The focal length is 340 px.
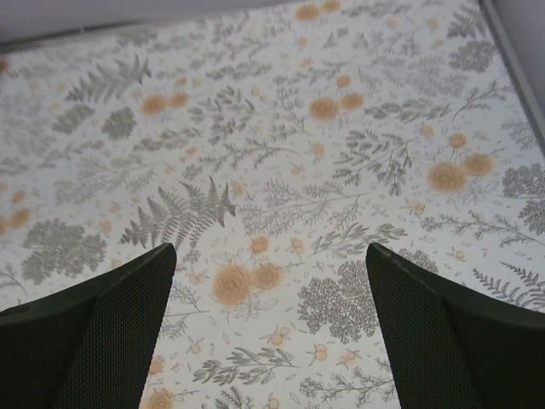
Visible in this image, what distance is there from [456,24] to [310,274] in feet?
1.400

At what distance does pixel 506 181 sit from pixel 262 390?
35.2 centimetres

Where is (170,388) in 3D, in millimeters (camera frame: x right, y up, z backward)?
(-107, -189, -347)

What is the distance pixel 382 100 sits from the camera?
45.0 cm

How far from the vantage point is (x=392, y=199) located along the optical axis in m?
0.391

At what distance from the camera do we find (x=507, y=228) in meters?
0.357

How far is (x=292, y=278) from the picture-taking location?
1.228 feet

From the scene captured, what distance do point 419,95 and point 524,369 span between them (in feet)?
1.490

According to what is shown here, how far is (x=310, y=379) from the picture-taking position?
0.331 m

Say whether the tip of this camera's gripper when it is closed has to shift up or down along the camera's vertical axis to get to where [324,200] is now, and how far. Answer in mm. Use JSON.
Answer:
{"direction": "up", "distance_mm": 28}

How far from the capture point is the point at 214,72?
1.719ft

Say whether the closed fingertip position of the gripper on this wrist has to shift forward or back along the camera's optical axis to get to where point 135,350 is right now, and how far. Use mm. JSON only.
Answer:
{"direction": "back", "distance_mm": 42}

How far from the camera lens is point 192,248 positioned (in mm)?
408

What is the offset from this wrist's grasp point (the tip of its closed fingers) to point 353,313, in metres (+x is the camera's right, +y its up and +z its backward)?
(0.086, -0.091, -0.199)

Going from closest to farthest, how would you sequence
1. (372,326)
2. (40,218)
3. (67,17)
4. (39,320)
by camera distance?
(39,320) < (372,326) < (40,218) < (67,17)

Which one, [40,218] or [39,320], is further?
[40,218]

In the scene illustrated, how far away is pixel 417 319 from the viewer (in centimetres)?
9.6

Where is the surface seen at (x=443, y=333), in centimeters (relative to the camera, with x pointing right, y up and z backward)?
(4.2, -3.1, -8.2)

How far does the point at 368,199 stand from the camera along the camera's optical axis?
39.7cm

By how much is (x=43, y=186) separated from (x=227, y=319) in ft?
1.142

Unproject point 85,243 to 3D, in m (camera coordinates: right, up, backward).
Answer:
(-0.246, -0.046, -0.436)

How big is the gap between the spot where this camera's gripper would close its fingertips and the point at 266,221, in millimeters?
258

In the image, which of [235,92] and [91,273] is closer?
[91,273]

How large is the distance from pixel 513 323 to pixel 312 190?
354mm

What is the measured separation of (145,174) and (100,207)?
74mm

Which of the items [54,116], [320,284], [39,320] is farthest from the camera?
[54,116]

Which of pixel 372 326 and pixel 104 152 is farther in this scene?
pixel 104 152
